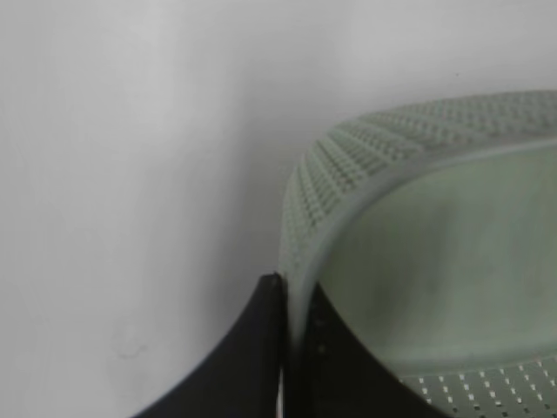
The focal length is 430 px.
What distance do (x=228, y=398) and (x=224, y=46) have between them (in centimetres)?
18.2

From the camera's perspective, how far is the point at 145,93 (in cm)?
21.7

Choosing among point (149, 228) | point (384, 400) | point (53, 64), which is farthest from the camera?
point (149, 228)

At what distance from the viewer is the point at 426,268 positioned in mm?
183

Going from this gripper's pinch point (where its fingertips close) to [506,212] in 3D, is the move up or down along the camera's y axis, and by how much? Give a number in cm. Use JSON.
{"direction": "up", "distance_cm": 2.6}

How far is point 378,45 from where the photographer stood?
21.7 cm

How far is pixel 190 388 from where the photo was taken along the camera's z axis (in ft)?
0.222

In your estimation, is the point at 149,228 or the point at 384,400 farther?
the point at 149,228

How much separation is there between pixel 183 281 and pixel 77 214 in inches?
2.69

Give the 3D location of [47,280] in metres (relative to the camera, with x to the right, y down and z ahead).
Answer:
(-0.132, 0.047, 0.243)

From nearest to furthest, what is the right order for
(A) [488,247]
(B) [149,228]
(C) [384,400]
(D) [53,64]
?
(C) [384,400] → (A) [488,247] → (D) [53,64] → (B) [149,228]

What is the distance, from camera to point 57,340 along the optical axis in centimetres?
25.5

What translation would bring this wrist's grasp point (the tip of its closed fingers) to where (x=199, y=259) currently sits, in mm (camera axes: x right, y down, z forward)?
(-49, 4, 126)

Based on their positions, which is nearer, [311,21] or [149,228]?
[311,21]

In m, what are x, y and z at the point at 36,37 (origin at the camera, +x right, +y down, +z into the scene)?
(-0.117, -0.077, 0.206)

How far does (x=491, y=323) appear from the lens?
0.650 ft

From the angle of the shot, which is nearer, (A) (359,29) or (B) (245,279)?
(A) (359,29)

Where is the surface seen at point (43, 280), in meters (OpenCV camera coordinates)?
(-0.134, 0.047, 0.243)

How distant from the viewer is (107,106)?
0.714 feet

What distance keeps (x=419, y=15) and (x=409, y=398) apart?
7.76 inches

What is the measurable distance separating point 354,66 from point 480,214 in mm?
96

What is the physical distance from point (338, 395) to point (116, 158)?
193 mm

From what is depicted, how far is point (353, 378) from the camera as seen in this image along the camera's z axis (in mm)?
71

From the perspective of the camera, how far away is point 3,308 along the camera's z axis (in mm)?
247

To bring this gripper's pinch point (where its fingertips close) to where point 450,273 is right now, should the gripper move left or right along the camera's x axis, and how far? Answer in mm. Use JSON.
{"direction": "right", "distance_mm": 71}

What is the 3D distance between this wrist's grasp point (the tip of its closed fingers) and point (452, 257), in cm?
9.5

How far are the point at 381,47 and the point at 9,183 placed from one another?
205 mm
